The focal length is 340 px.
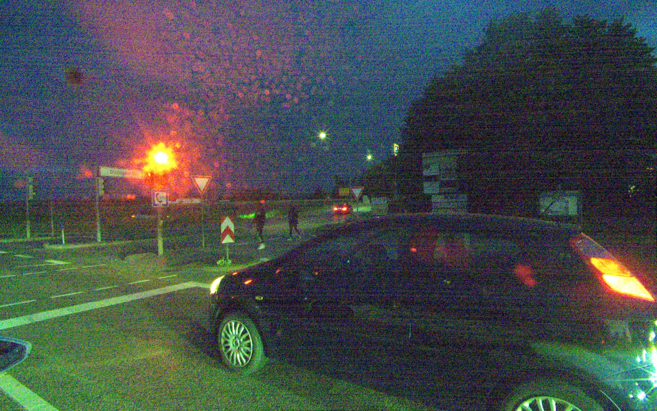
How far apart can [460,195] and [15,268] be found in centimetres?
2372

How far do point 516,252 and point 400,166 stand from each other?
2450cm

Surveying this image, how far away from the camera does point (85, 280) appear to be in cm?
774

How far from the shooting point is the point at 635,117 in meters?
16.5

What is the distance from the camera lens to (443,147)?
25174 mm

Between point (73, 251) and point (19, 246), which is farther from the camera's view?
point (19, 246)

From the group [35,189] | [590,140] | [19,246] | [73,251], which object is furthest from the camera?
[35,189]

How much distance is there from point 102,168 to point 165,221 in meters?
18.2

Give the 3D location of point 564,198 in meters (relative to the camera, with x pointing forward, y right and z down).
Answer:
(18.88, 13.23, -0.74)

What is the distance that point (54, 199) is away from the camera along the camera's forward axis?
2813 cm

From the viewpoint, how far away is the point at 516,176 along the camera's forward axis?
58.6 ft

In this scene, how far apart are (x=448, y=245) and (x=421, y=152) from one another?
27258 millimetres

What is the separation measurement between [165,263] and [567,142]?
2253 centimetres

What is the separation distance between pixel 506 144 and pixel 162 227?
29682 millimetres

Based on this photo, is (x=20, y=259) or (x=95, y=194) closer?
(x=20, y=259)

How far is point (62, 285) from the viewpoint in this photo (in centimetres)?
714

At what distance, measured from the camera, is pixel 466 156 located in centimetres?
2074

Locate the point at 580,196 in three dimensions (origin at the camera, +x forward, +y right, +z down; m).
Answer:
(18.51, 13.84, -0.81)

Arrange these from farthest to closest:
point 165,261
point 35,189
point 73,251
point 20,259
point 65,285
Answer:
point 35,189, point 73,251, point 20,259, point 165,261, point 65,285

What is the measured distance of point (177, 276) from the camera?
8247mm

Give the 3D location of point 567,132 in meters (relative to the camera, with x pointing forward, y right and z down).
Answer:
(20.70, 14.72, -4.67)

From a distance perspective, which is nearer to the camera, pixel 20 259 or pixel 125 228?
pixel 20 259

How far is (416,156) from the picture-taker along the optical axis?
25.6 m
